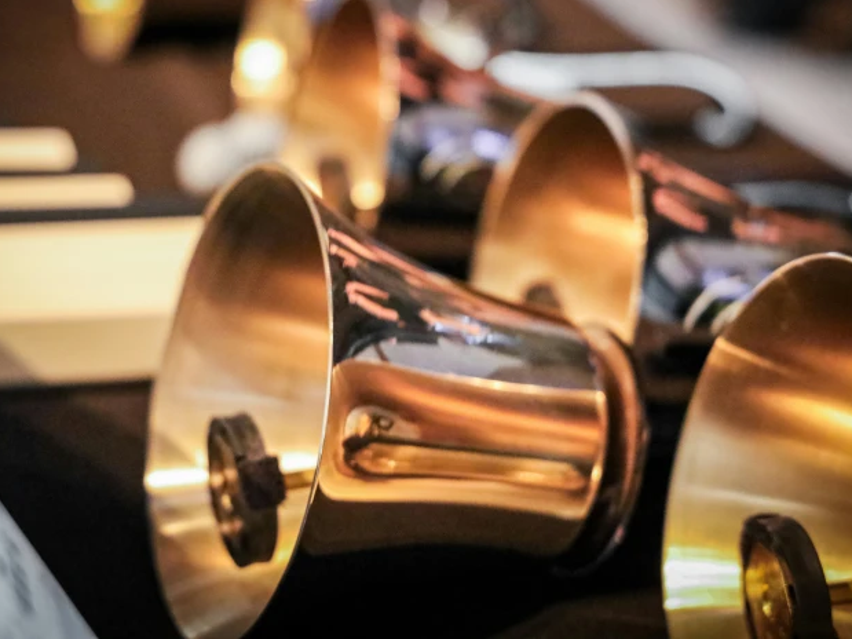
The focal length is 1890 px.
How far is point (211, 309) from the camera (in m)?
0.49
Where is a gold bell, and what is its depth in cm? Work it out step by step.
Pixel: (368, 413)
Opposite edges: (157, 389), (644, 442)
Apparent span = √((644 - 157)² + (442 - 389)²) = 490 px
Actual span ≈ 11.5 cm
Distance from the camera = focal length × actual span / apparent span = 1890 × 11.5 / 490 = 44.4 cm
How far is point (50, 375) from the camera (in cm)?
53.3
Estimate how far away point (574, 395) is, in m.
0.44
